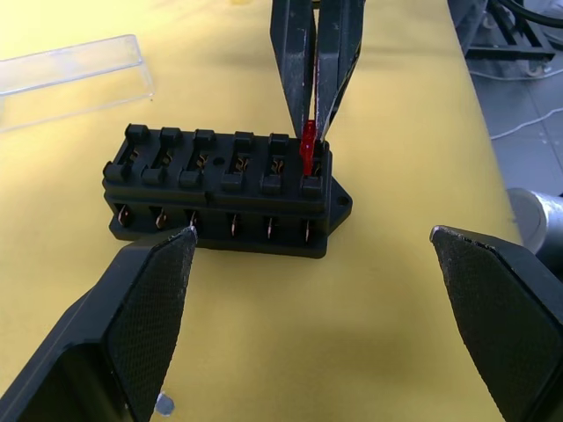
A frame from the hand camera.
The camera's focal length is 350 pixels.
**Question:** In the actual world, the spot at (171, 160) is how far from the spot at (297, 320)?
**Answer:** about 8.5 cm

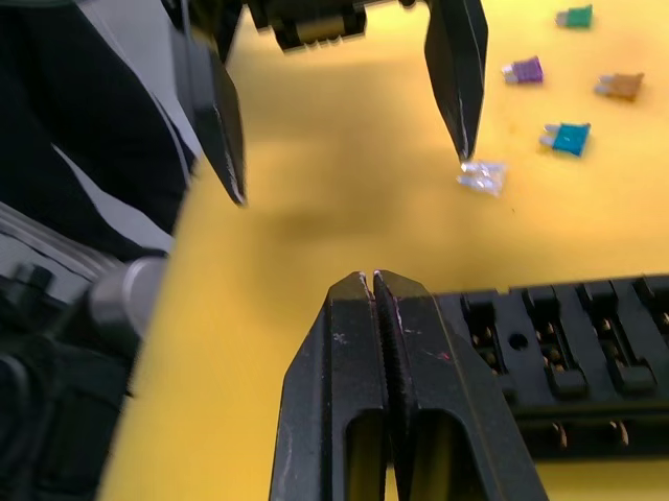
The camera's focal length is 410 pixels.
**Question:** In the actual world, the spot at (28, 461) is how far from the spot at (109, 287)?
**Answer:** about 14.4 cm

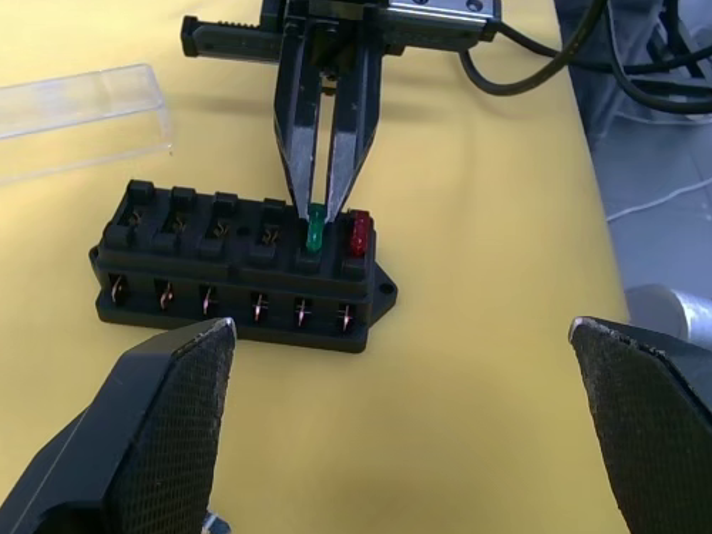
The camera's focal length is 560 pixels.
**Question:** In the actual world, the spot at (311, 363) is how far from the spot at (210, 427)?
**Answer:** about 10.1 cm

